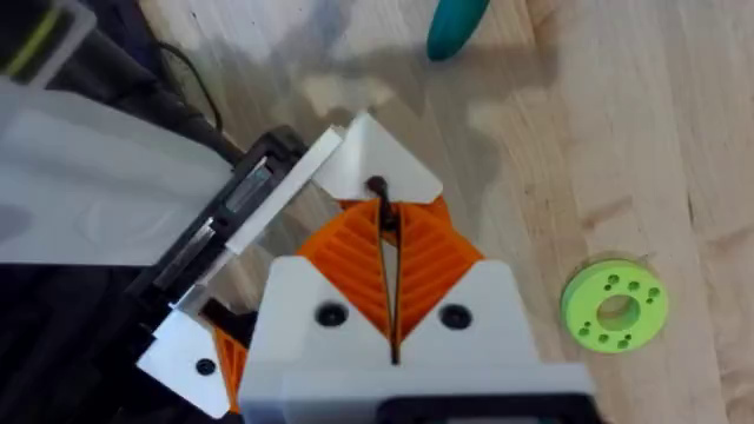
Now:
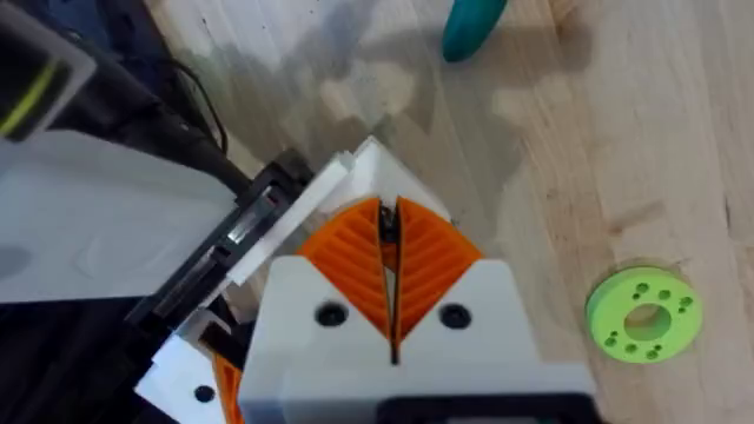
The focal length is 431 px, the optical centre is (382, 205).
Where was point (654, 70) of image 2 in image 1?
[623, 73]
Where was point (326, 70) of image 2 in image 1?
[313, 64]
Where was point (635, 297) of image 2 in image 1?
[607, 288]
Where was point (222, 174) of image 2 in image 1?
[218, 147]
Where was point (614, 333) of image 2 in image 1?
[587, 324]
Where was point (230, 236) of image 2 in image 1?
[228, 206]
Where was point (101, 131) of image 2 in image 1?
[102, 105]
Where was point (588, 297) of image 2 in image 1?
[563, 289]
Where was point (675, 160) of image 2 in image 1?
[643, 158]
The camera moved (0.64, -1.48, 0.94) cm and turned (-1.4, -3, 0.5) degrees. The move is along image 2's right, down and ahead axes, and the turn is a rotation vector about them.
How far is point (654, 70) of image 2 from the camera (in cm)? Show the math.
In image 1: (623, 73)
Lens distortion: small
With the camera's turn undone = (623, 73) rotated by (1.4, 3, -0.5) degrees = (654, 55)
Disparity in y = 55 − 70 = -15 px
Pixels from centre = 55 − 205 = -150 px
Depth = (focal length × move down − pixels from centre × move ahead) / disparity = (431 × (-1.48) − (-150) × 0.94) / (-15) = (-637.88 − (-141)) / (-15) = -496.88 / (-15) = 33.1 cm
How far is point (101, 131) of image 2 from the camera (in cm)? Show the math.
In image 1: (102, 105)
Lens distortion: small
With the camera's turn undone = (102, 105) rotated by (1.4, 3, -0.5) degrees = (131, 99)
Disparity in y = 99 − 131 = -32 px
Pixels from centre = 99 − 205 = -106 px
Depth = (focal length × move down − pixels from centre × move ahead) / disparity = (431 × (-1.48) − (-106) × 0.94) / (-32) = (-637.88 − (-99.64)) / (-32) = -538.24 / (-32) = 16.8 cm
